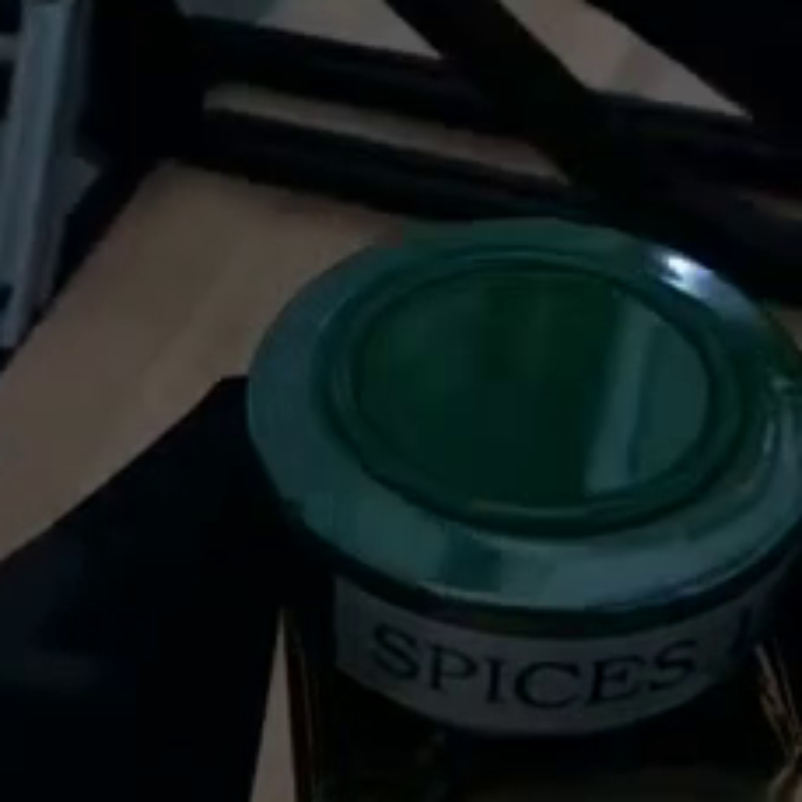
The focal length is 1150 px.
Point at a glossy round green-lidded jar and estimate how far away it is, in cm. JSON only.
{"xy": [537, 415], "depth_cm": 8.5}
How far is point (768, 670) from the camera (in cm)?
8.7
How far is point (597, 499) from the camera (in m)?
0.079
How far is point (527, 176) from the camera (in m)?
0.459
